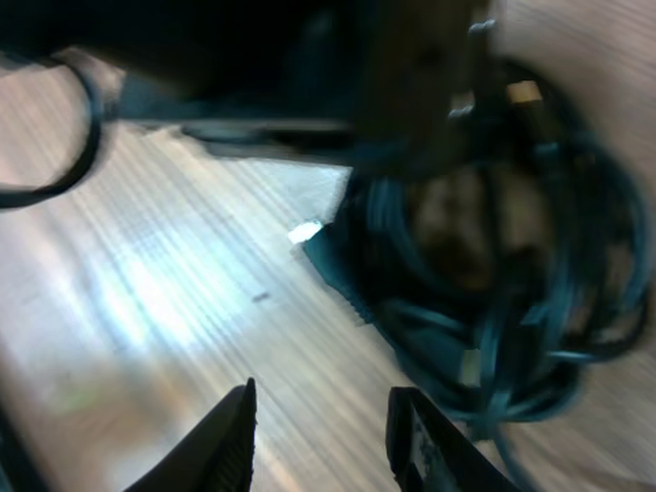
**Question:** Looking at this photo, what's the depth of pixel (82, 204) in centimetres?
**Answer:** around 28.5 cm

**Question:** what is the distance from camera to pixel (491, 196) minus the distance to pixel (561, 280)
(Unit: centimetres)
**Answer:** around 3.1 cm

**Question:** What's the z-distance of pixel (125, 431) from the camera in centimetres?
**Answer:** around 25.2 cm

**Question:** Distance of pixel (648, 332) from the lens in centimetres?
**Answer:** around 15.7 cm

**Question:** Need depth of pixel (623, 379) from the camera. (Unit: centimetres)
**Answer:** around 15.9 cm

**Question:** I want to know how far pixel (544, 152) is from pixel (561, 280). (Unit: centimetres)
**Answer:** around 4.5 cm

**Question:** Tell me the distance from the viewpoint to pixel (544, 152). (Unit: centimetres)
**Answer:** around 15.3 cm

